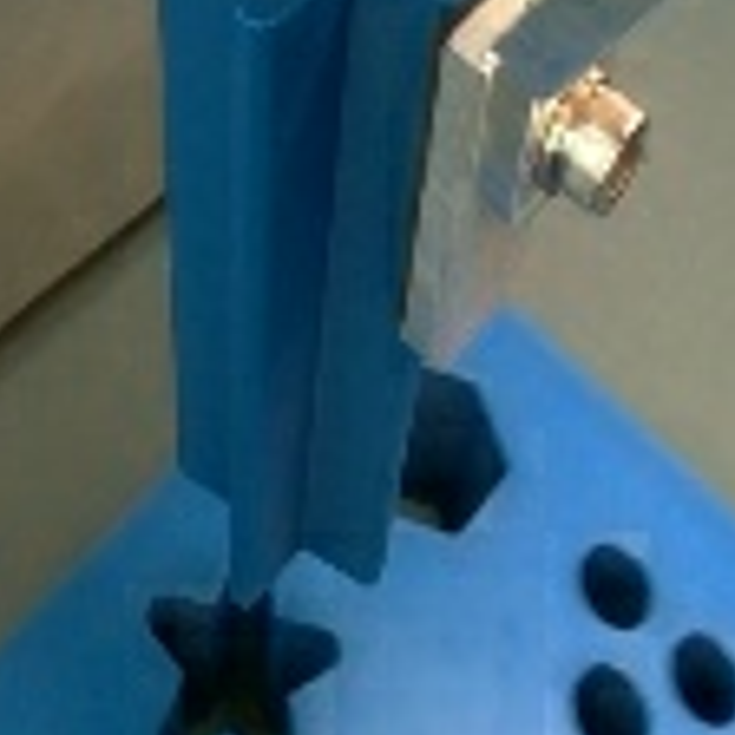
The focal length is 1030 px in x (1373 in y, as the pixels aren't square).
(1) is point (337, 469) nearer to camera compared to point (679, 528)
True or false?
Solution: true
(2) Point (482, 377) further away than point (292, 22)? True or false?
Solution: true
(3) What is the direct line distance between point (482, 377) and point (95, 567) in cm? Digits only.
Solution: 11.2
